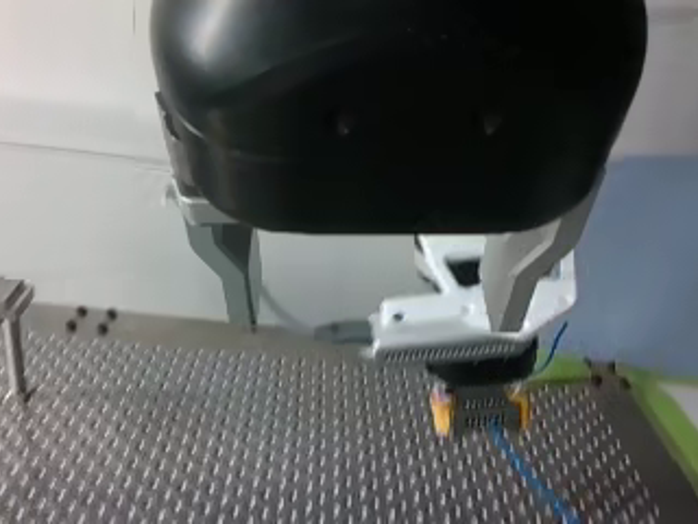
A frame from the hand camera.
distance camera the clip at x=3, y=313 452 mm.
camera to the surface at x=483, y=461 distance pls 541 mm.
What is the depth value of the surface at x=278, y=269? 1143 mm.
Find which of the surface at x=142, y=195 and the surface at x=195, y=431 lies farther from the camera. The surface at x=142, y=195.
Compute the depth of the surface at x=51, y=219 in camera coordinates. 1111 mm.
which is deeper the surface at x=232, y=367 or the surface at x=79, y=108 The surface at x=79, y=108.
